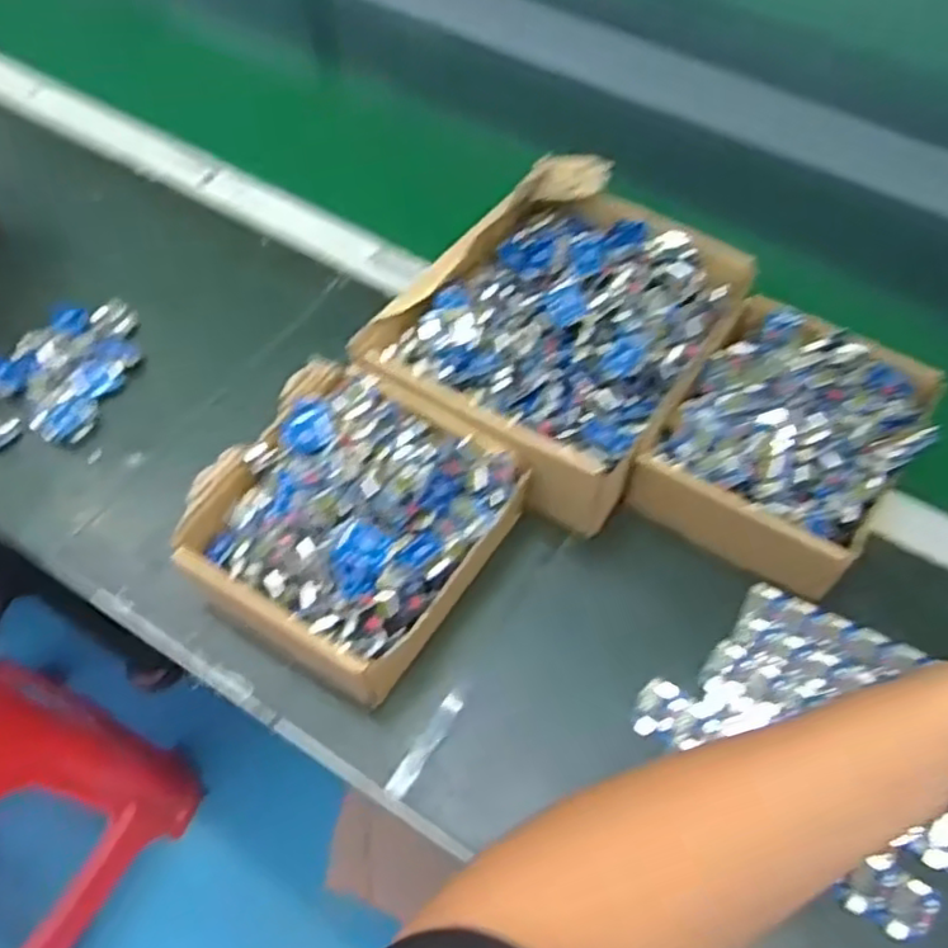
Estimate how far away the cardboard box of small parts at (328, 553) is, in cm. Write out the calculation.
Edges: (426, 401), (254, 637)
True span: about 17.0 cm
Span in pixels = sqrt((426 - 254)^2 + (637 - 401)^2) = 292 px
Focal length: about 790 px
Distance = focal length * true span / span in pixels = 790 * 17.0 / 292 = 46.0 cm
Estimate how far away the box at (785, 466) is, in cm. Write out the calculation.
Edges: (858, 335), (715, 556)
True span: about 16.3 cm
Span in pixels = sqrt((858 - 715)^2 + (556 - 335)^2) = 263 px
Distance = focal length * true span / span in pixels = 790 * 16.3 / 263 = 49.0 cm
